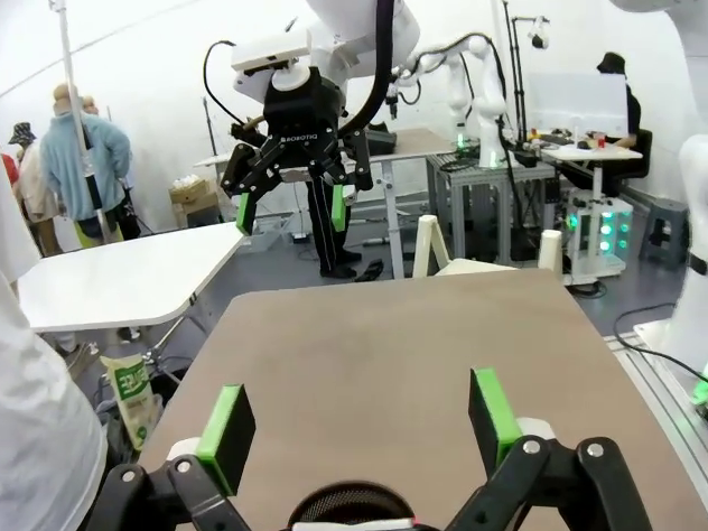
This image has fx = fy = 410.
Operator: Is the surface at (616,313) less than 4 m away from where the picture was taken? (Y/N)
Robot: Y
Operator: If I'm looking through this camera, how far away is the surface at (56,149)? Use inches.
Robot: 74.8
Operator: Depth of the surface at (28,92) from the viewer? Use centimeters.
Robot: 353.3
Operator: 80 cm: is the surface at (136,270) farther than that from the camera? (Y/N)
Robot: Y
